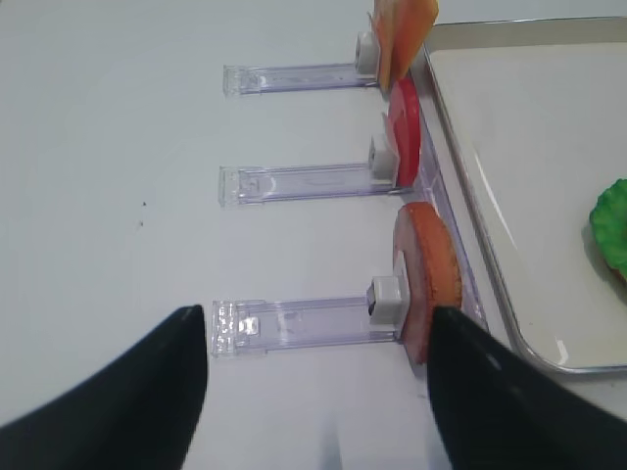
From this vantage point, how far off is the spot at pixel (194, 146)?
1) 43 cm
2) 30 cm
1
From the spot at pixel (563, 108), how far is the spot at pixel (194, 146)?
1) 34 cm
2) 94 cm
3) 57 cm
1
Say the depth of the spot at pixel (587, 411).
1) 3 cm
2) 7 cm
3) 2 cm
2
